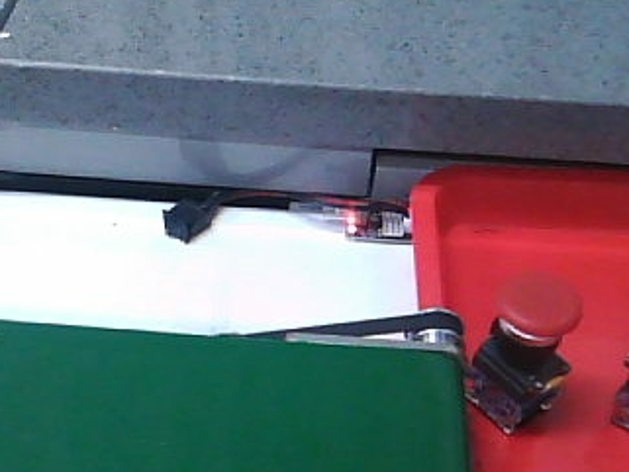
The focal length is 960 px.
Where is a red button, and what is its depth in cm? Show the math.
Pixel: (537, 304)
Endpoints: (498, 306), (580, 306)
Span in pixels = 580 - 498 = 82 px
True span ~ 3.5 cm
Distance from the camera = focal length * true span / span in pixels = 960 * 3.5 / 82 = 41.0 cm
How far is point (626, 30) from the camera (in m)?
0.559
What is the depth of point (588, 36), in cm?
55.3
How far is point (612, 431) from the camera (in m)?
0.473
